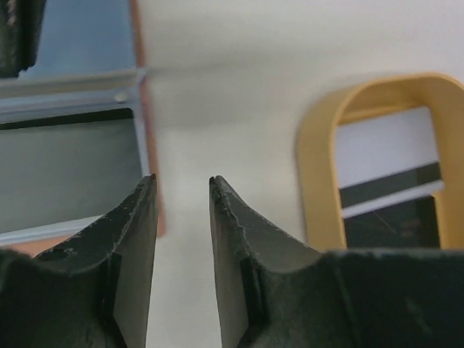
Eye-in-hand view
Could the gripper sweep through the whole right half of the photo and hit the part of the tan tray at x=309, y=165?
yes
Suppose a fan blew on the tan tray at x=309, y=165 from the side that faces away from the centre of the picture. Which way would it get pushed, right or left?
left
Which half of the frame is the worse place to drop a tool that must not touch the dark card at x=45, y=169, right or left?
left
